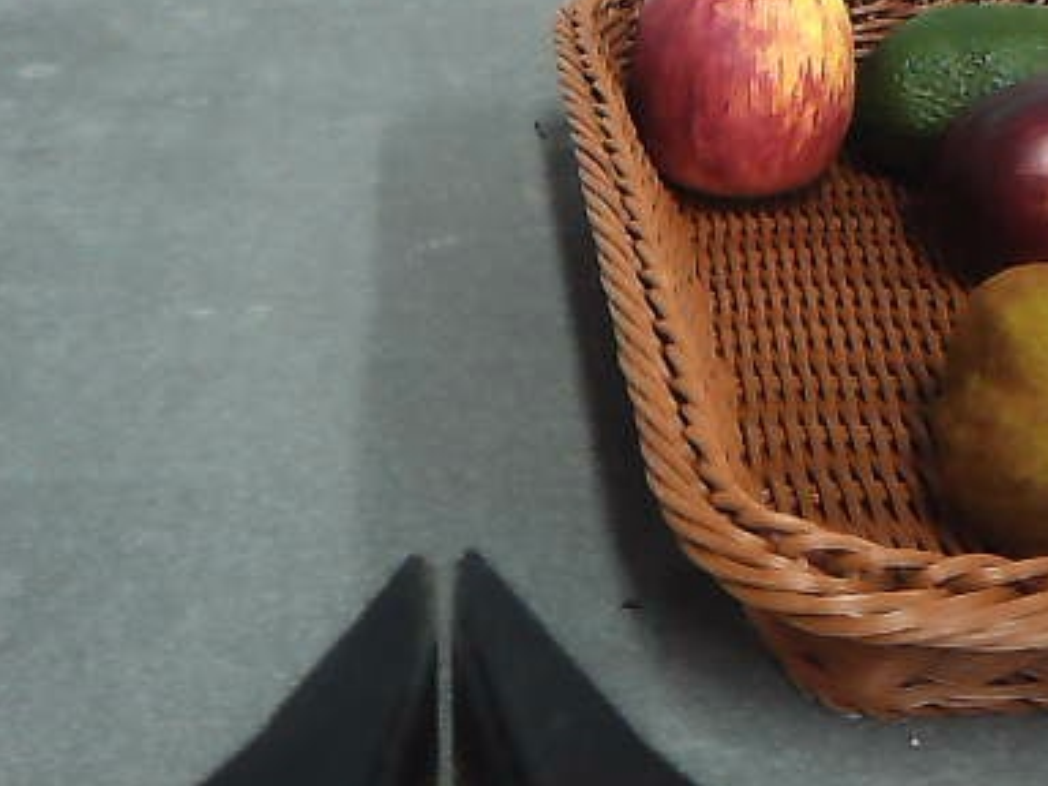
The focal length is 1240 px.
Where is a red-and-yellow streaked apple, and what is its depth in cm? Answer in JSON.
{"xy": [743, 58], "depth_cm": 36.7}
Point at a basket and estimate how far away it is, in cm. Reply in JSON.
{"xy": [781, 326], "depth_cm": 34.7}
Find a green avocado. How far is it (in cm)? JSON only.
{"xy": [945, 58], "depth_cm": 38.7}
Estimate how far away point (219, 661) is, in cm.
26.1
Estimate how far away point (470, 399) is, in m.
0.336
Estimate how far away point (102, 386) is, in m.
0.340
